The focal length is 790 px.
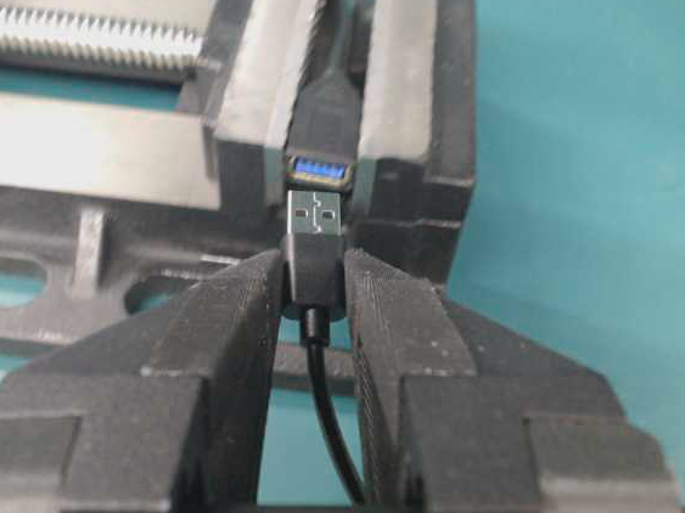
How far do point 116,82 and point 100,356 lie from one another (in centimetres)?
20.2

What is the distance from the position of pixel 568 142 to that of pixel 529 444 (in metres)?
0.226

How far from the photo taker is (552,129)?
0.289 meters

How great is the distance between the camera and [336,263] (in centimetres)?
17.0

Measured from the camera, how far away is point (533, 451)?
0.075 meters

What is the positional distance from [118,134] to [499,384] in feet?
0.541

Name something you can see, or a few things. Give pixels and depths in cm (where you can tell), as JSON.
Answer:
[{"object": "thin cable", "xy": [331, 421]}, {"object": "fixed female connector", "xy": [323, 167], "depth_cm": 19.5}]

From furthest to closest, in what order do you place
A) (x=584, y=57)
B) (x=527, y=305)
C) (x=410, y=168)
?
(x=584, y=57) → (x=527, y=305) → (x=410, y=168)

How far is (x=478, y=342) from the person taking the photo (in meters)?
0.100

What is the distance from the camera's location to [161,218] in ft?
0.698

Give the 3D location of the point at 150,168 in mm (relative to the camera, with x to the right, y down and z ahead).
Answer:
(-53, -24, 216)

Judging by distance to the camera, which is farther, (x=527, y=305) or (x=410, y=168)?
(x=527, y=305)

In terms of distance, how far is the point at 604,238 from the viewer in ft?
0.837

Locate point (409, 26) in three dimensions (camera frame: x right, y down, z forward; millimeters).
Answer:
(19, -65, 223)

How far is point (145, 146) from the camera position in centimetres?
22.1

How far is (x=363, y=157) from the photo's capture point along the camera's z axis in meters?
0.190

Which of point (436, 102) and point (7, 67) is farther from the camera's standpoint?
point (7, 67)

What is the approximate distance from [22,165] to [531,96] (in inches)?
7.25
